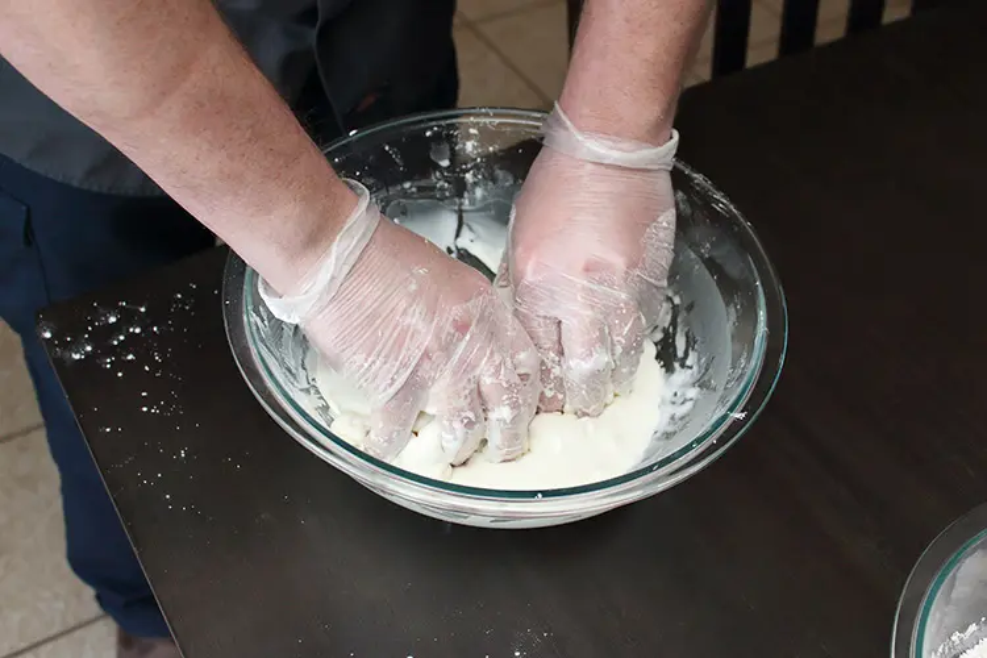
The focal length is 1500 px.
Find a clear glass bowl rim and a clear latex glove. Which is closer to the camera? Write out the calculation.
Clear glass bowl rim: at (567, 491), depth ≈ 67.9 cm
Clear latex glove: at (591, 261), depth ≈ 78.9 cm
Depths: 67.9 < 78.9
Answer: clear glass bowl rim
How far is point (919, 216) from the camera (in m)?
0.89
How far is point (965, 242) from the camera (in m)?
0.87
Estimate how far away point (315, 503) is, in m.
0.75
